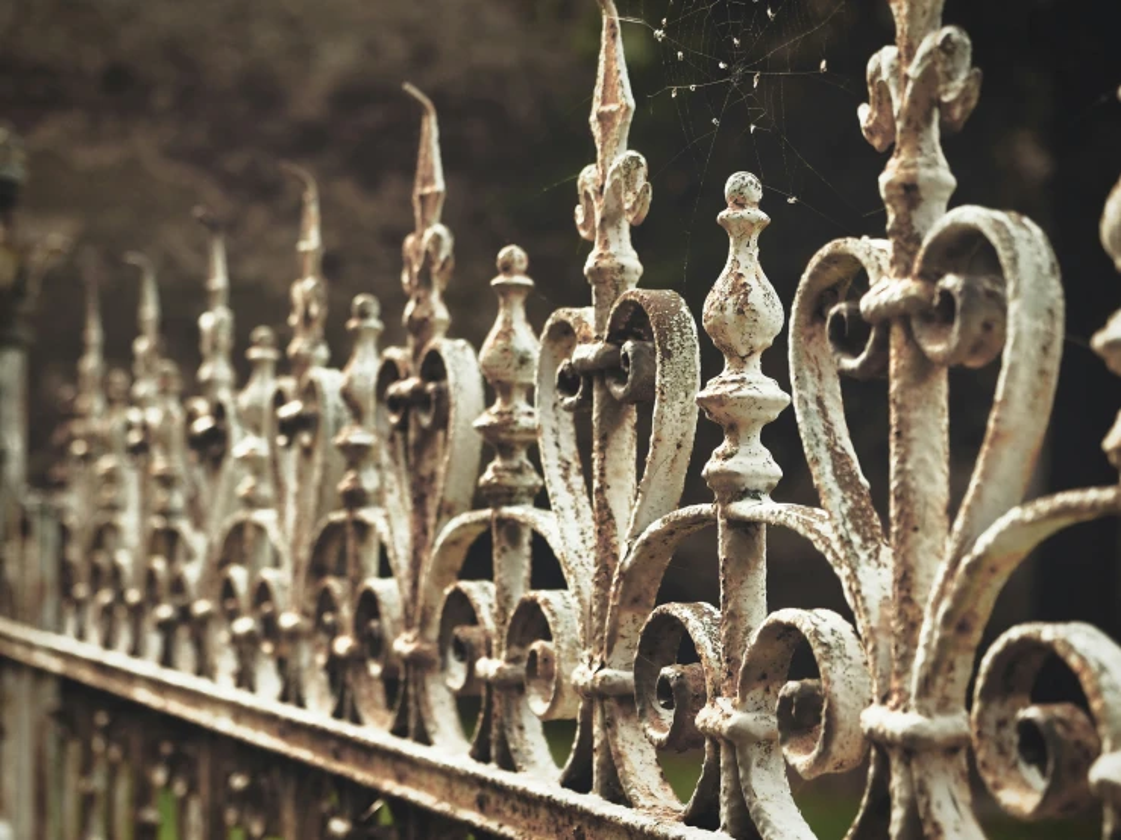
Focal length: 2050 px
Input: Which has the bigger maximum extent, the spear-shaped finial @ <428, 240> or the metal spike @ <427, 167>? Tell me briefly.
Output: The spear-shaped finial is larger.
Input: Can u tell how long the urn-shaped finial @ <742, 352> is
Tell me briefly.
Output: I'd put the urn-shaped finial @ <742, 352> at 134 millimetres.
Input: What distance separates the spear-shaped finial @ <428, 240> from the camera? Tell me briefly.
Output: About 1075 millimetres from the camera.
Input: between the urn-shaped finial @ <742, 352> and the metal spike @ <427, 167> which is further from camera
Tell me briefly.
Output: Looks like the metal spike.
